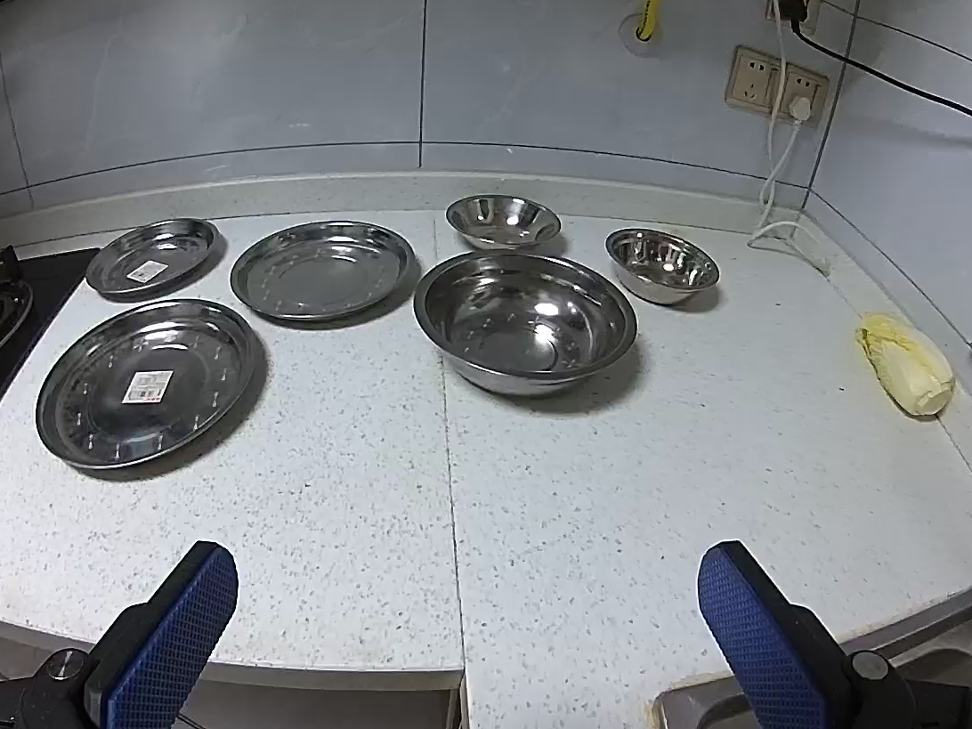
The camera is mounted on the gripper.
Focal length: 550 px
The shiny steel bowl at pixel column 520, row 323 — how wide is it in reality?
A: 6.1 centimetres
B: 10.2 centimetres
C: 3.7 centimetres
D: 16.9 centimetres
D
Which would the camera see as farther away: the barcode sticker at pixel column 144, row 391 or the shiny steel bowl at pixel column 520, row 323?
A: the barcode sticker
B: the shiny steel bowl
B
